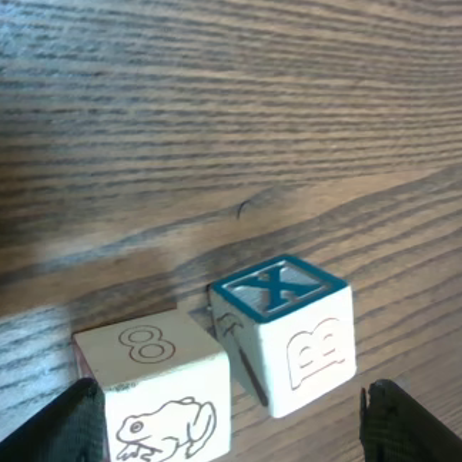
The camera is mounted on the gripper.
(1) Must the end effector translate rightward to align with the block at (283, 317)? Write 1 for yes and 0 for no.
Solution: 1
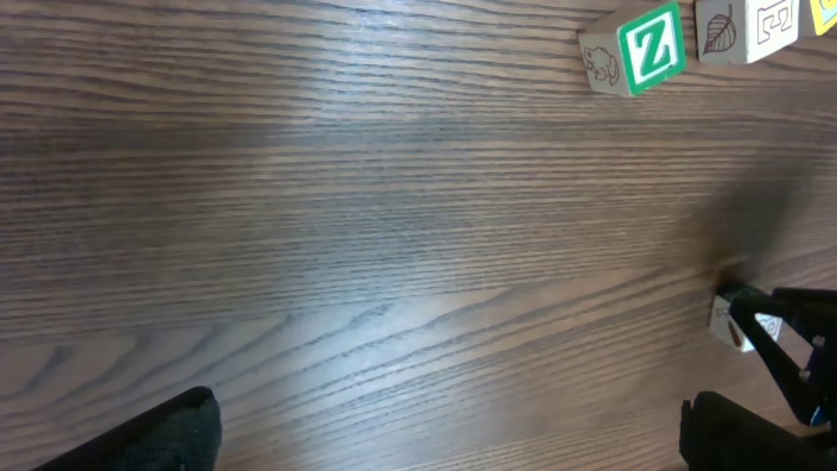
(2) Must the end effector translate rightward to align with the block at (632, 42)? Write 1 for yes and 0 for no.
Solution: 1
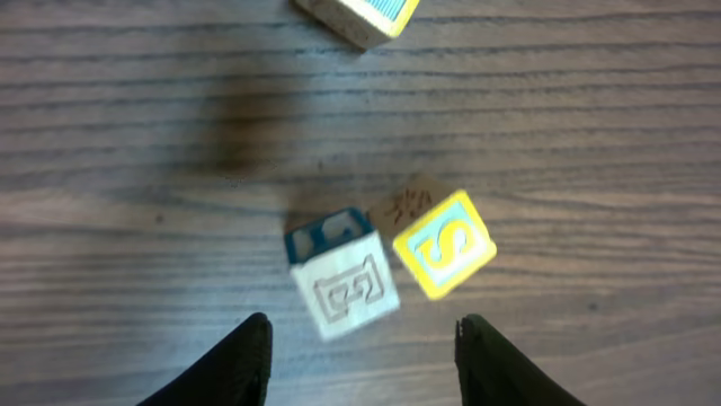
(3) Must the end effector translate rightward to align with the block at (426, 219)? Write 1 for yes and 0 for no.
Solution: 1
